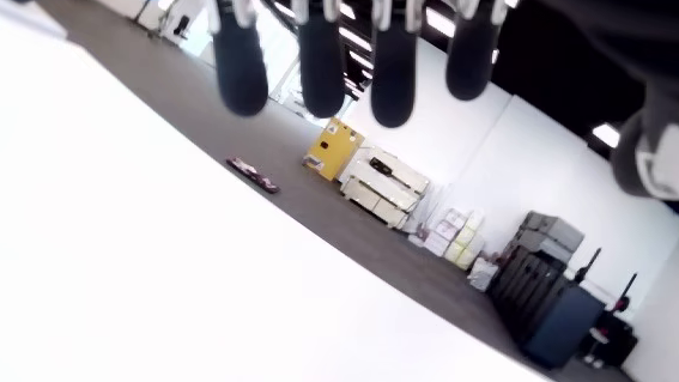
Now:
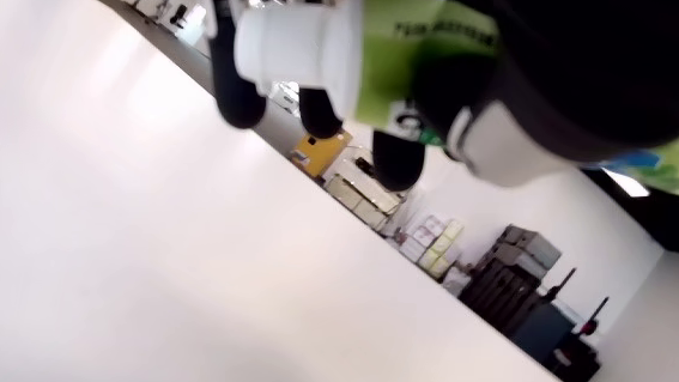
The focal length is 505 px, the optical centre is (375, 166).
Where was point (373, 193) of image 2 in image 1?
[390, 192]
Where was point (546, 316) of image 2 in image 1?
[576, 299]
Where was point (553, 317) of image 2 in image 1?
[584, 299]
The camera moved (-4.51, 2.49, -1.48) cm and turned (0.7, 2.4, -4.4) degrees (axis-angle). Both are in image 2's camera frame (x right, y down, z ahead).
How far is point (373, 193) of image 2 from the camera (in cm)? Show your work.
Match in image 1: (390, 192)
Lens distortion: small
Corrected for the turn = (390, 192) rotated by (-0.7, -2.4, 4.4) degrees = (367, 198)
Parallax in x = 367 - 373 = -6 px, too small to triangulate
Estimated depth: about 588.3 cm
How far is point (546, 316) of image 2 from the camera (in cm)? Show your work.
Match in image 1: (576, 299)
Lens distortion: too large to triangulate
Estimated depth: about 401.0 cm
